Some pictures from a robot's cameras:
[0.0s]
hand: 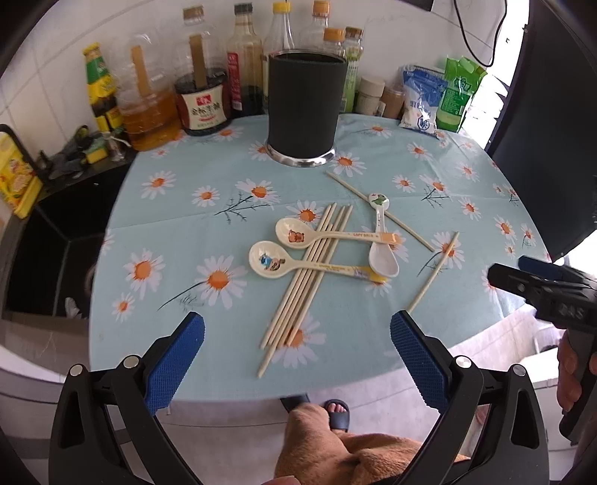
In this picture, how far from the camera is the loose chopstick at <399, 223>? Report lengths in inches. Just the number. 11.5
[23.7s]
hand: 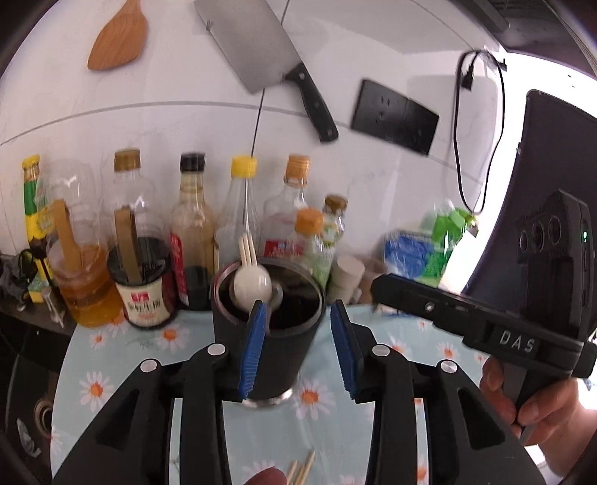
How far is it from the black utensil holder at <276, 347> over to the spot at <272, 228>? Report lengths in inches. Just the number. 7.0
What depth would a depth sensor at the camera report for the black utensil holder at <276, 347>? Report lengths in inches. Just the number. 6.8
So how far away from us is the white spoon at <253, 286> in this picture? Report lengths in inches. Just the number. 8.7
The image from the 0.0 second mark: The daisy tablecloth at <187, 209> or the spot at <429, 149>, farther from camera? spot at <429, 149>
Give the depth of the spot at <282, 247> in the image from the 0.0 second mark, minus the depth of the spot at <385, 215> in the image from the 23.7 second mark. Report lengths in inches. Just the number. -6.5
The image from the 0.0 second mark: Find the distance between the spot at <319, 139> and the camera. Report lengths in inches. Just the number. 12.2
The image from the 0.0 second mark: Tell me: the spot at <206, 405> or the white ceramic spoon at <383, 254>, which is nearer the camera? white ceramic spoon at <383, 254>
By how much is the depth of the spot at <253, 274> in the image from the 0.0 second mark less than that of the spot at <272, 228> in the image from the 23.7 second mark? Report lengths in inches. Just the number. 2.6
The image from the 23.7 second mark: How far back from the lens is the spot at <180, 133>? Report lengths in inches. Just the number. 10.0
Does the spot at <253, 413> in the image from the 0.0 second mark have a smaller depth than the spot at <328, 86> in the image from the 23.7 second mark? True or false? False
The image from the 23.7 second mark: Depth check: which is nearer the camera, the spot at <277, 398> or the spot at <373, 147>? spot at <277, 398>
